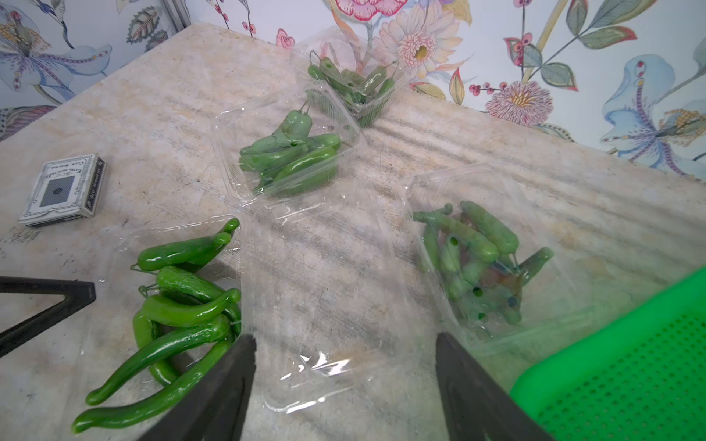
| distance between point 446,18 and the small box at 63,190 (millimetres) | 557 |
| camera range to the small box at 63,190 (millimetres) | 305 |
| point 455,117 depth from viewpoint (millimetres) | 435 |
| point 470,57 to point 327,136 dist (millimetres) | 260 |
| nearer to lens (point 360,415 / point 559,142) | point 360,415 |
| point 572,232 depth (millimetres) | 329 |
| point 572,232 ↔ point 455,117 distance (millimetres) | 236 |
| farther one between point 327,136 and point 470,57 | point 470,57 |
